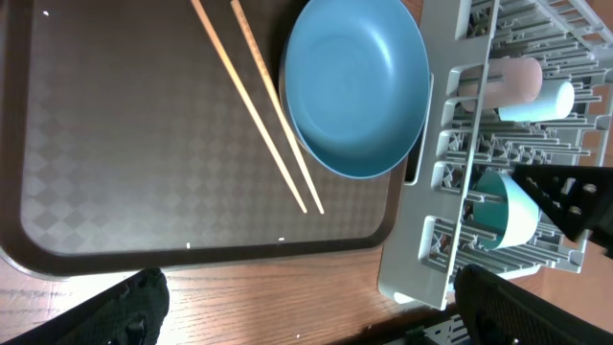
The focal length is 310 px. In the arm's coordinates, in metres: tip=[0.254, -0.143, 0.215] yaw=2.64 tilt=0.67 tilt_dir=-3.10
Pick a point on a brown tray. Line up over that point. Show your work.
Brown tray: pixel (141, 175)
Where the gripper would land: (167, 181)
Gap right in the picture: about -0.021 m
Gap up in the picture: about 0.007 m
Picture right, in the arm's axes = (cos(yaw), sin(yaw)) = (cos(2.64), sin(2.64)) = (-0.877, 0.481)
Picture up, in the arm's axes = (-sin(yaw), cos(yaw)) = (-0.481, -0.877)
Move = gap right * picture right + gap up * picture up = -0.021 * (-0.877, 0.481) + 0.007 * (-0.481, -0.877) = (0.015, -0.016) m
New position = tip + move = (0.254, -0.143) + (0.015, -0.016) = (0.269, -0.159) m
Length of the move = sqrt(0.015^2 + (-0.016)^2) = 0.022 m
Lined up already (within 0.02 m)? 0.022 >= 0.02, so no
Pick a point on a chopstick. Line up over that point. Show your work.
Chopstick: pixel (231, 72)
Where the gripper would land: (167, 181)
Gap right in the picture: about 0.060 m
Gap up in the picture: about 0.101 m
Picture right, in the arm's axes = (cos(yaw), sin(yaw)) = (cos(2.64), sin(2.64)) = (-0.877, 0.481)
Picture up, in the arm's axes = (-sin(yaw), cos(yaw)) = (-0.481, -0.877)
Move = gap right * picture right + gap up * picture up = 0.060 * (-0.877, 0.481) + 0.101 * (-0.481, -0.877) = (-0.101, -0.060) m
New position = tip + move = (0.254, -0.143) + (-0.101, -0.060) = (0.153, -0.203) m
Length of the move = sqrt((-0.101)^2 + (-0.060)^2) = 0.117 m
Lined up already (within 0.02 m)? 0.117 >= 0.02, so no
